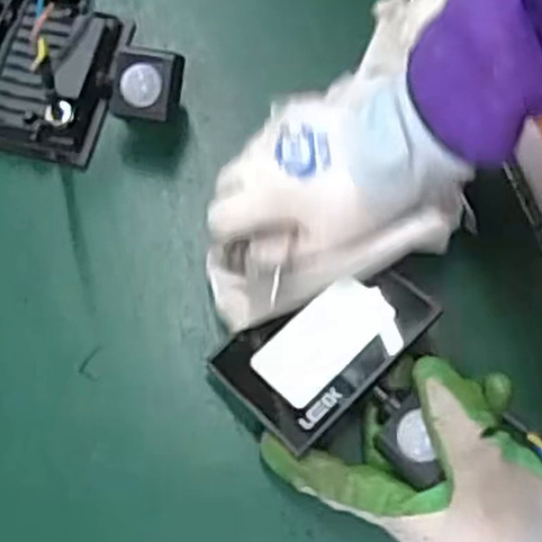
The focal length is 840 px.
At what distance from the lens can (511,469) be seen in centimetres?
37.1

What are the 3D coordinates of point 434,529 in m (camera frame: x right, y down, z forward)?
(0.074, 0.116, 0.391)

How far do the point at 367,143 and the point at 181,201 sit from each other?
0.13m

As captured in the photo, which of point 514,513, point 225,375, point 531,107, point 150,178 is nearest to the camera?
point 514,513

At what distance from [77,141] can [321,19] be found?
7.31 inches

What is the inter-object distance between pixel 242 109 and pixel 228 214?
104mm

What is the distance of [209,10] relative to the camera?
0.56m

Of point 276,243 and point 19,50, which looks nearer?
point 276,243

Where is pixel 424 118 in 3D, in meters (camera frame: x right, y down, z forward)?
(0.078, -0.078, 0.425)

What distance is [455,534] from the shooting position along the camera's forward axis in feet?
1.26

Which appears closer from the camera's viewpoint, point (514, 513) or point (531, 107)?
point (514, 513)

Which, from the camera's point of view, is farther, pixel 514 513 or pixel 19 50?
pixel 19 50

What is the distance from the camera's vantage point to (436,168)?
433 mm

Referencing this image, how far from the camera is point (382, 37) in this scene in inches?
20.74

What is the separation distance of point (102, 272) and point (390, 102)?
19.8 cm

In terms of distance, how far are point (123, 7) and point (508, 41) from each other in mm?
272

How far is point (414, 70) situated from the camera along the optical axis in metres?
0.42

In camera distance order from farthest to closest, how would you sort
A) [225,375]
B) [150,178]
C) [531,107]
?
[150,178], [225,375], [531,107]

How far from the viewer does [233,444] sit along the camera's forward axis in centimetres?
47.9

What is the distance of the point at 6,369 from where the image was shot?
1.724ft

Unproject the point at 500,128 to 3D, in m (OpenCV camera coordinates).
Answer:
(0.115, -0.071, 0.418)

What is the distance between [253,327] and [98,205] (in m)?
0.13

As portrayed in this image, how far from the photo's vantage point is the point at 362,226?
45.0 centimetres
